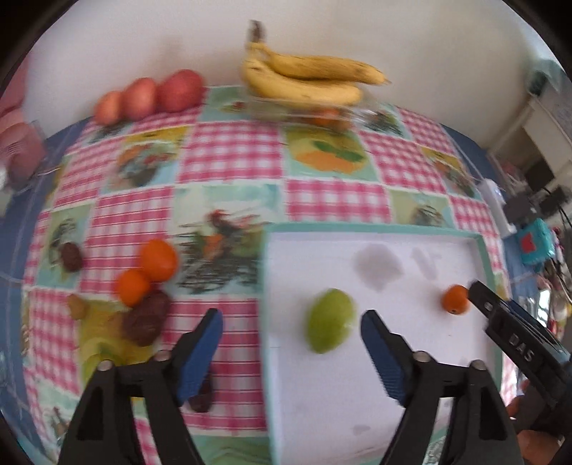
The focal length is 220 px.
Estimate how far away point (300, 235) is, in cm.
20.0
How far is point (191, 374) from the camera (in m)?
0.071
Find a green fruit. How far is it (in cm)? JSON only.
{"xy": [332, 313], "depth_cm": 15.5}
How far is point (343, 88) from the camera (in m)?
0.229
